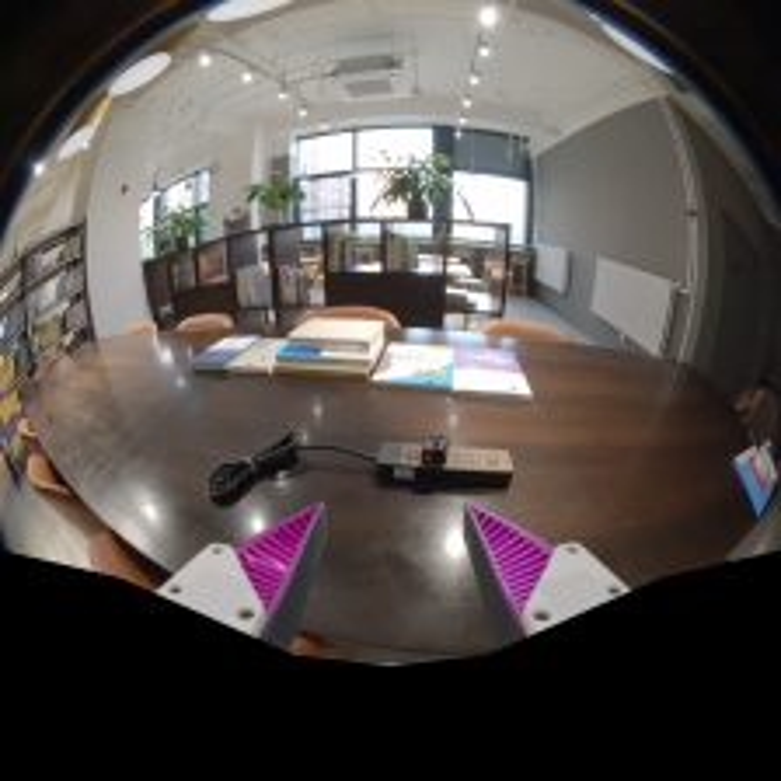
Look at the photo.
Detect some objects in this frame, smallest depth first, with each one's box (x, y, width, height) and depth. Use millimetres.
power strip: [377, 443, 136, 45], 459 mm
purple white book: [453, 349, 80, 52], 769 mm
colorful paperback book: [275, 342, 109, 28], 781 mm
colorful paperback book: [373, 342, 80, 48], 813 mm
thick white book: [289, 317, 95, 35], 817 mm
blue white book: [192, 335, 69, 35], 856 mm
thick white book: [227, 338, 59, 35], 860 mm
brown chair: [481, 321, 91, 21], 1109 mm
brown chair: [296, 307, 105, 21], 1203 mm
brown chair: [174, 314, 60, 17], 1298 mm
green potted plant: [370, 153, 83, 67], 1605 mm
green potted plant: [153, 209, 56, 46], 1822 mm
green potted plant: [248, 171, 59, 52], 1839 mm
white radiator: [533, 244, 35, 49], 4374 mm

